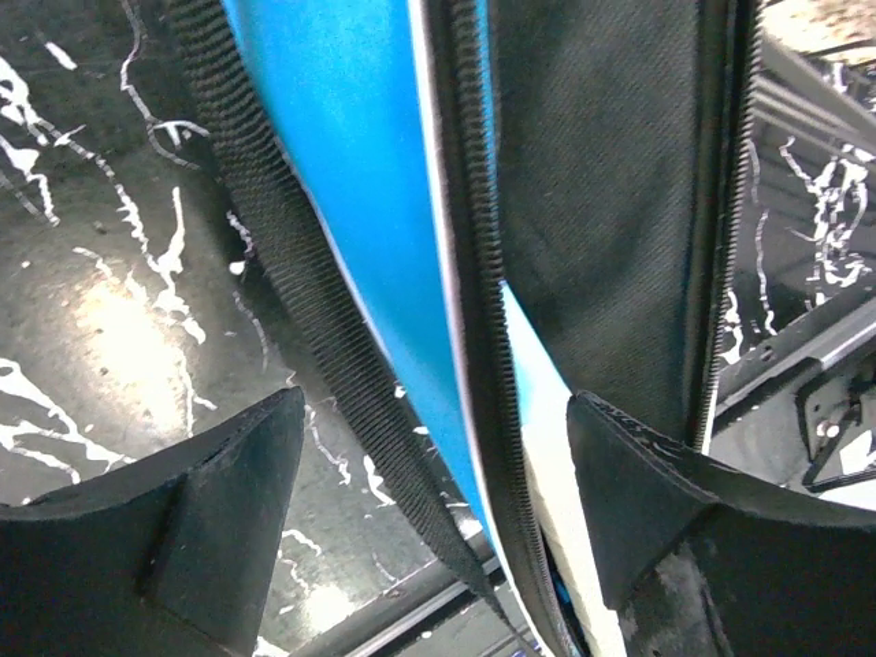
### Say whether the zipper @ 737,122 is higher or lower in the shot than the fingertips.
higher

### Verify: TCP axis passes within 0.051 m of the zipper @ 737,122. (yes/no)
no

